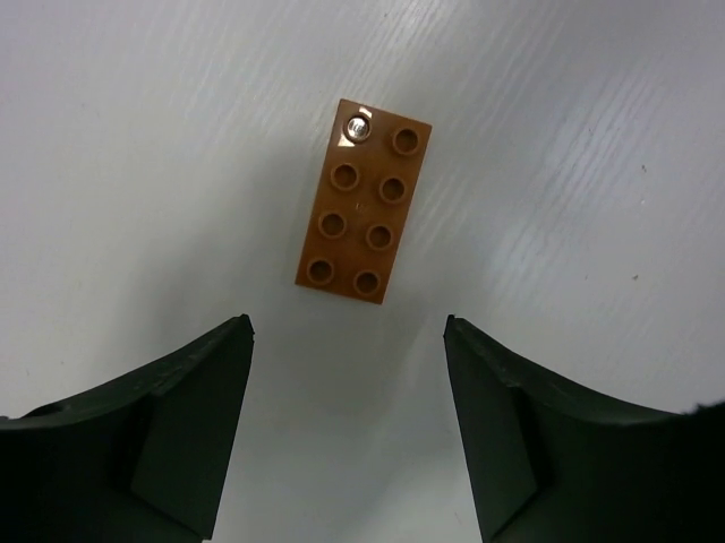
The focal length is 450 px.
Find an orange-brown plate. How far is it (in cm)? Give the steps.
Position in the image: (364, 201)
Edge pixels: (337, 294), (386, 112)
Span in the image = √((386 − 337)² + (294 − 112)²) = 188 px
Physical span ≈ 6.3 cm
Distance = focal length × physical span / span in the image = 450 × 6.3 / 188 = 15.1 cm
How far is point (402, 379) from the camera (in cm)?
17.0
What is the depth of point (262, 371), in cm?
16.5
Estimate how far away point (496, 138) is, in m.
0.154
